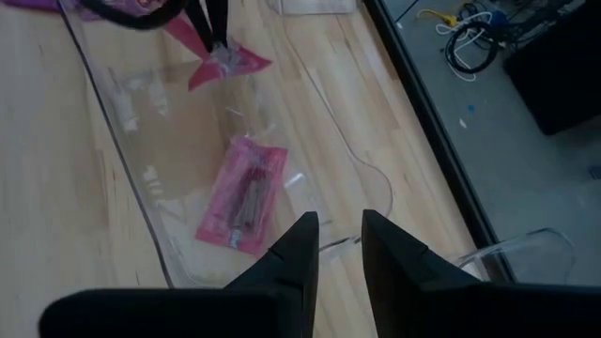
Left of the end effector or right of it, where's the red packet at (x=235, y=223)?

Left, that's it.

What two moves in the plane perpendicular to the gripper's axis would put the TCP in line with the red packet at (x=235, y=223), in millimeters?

Go 75 mm left and 94 mm down.

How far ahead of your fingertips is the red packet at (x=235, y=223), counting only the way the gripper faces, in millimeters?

Approx. 159 mm.

